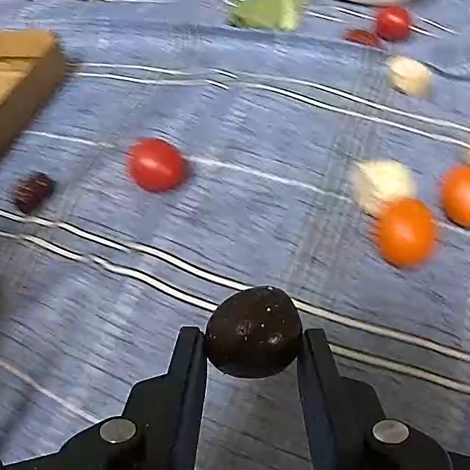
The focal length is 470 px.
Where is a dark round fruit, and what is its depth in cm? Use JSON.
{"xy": [254, 332], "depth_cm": 11.4}
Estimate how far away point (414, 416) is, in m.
0.172
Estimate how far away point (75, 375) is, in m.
0.194
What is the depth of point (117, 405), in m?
0.186
